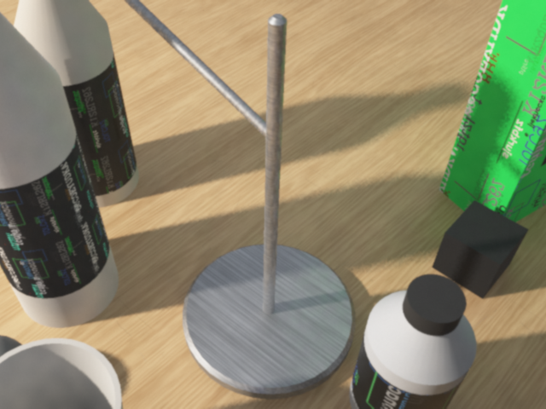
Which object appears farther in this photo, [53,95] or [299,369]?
[299,369]

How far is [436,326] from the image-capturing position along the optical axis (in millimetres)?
304

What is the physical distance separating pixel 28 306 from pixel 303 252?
209mm

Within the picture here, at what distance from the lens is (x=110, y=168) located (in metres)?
0.485

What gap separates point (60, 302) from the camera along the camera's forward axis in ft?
1.336

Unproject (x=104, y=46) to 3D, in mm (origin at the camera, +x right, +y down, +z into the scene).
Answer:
(-121, -114, 419)

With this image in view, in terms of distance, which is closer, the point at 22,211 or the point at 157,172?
the point at 22,211

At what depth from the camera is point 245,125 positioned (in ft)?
1.932

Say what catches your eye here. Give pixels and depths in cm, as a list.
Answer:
- cube [479,248]: 43.6 cm
- bottle [415,348]: 31.6 cm

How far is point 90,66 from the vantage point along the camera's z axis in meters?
0.415

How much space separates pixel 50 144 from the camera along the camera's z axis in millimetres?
321

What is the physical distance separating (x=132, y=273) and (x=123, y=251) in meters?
0.025

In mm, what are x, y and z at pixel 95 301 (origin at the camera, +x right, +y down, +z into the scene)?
(-130, 71, 427)

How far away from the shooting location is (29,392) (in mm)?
321

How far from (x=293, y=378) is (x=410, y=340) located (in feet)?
0.355

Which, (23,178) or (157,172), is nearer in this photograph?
(23,178)

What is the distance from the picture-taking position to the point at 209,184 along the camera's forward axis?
534 millimetres

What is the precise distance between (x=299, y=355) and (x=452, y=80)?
14.81 inches
